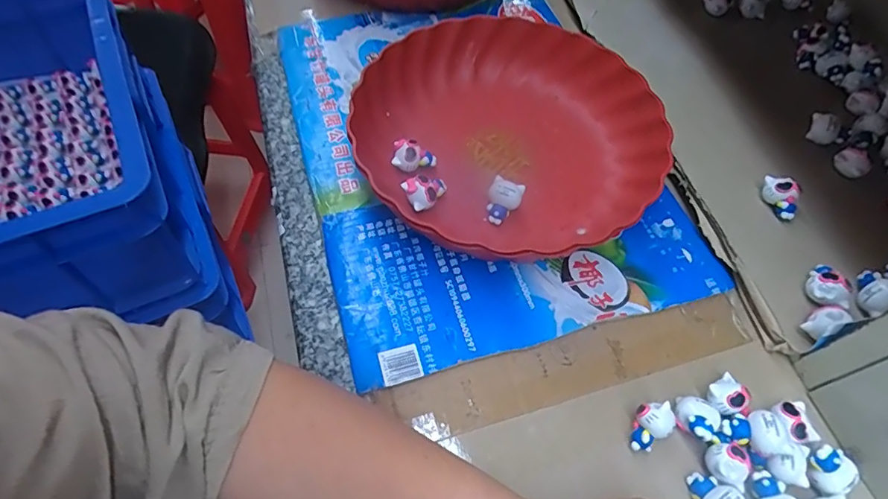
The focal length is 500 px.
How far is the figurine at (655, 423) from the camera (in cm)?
30.9
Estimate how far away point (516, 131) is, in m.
0.384
